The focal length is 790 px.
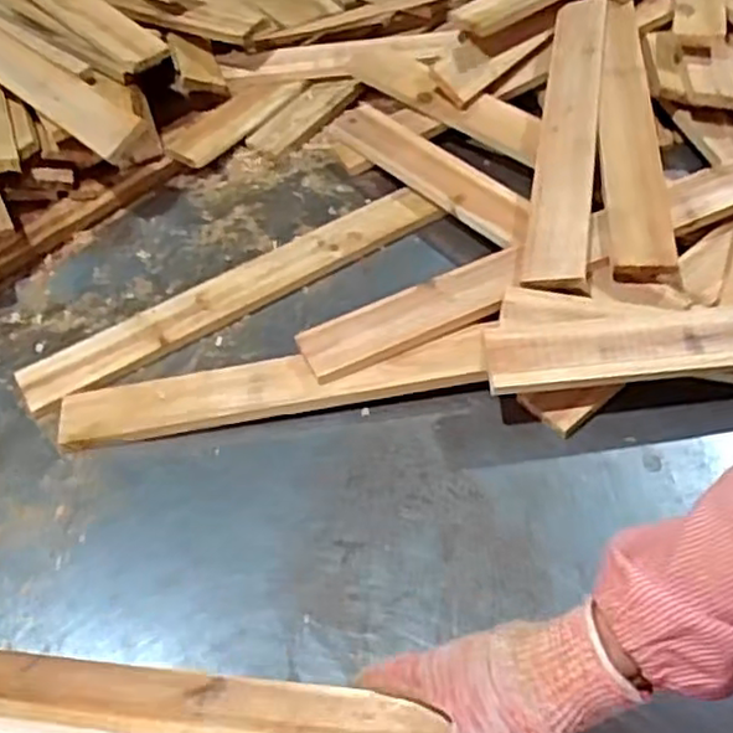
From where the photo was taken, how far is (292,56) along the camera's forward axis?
106.4cm

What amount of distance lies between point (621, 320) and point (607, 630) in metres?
0.347

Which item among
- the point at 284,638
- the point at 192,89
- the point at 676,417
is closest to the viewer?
the point at 284,638

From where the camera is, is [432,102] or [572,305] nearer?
[572,305]

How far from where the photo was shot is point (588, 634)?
416 millimetres

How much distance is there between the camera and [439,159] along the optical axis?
89.9 cm

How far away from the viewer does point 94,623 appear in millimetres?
624

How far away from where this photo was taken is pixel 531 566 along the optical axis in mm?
623

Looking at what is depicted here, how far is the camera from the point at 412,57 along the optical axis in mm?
1024

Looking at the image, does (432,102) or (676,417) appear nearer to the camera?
(676,417)

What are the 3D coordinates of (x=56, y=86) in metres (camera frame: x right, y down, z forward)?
(-0.368, -0.333, 0.938)

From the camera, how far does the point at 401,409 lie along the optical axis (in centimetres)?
73.9

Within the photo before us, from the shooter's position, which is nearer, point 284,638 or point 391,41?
point 284,638

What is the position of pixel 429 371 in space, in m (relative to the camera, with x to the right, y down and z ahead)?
(0.058, 0.004, 0.729)

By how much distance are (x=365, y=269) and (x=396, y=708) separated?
498 mm

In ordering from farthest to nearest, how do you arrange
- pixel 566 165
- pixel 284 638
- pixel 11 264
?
pixel 11 264 > pixel 566 165 > pixel 284 638

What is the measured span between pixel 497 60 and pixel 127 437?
60.0 cm

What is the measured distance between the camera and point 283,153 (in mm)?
1007

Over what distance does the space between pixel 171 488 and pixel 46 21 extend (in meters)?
0.725

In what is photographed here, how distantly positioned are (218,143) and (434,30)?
0.331m

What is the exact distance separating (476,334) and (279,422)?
0.657 feet

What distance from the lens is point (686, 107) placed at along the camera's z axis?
88.4 centimetres

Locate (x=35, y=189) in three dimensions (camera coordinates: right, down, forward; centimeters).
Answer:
(-39.5, -21.2, 94.2)
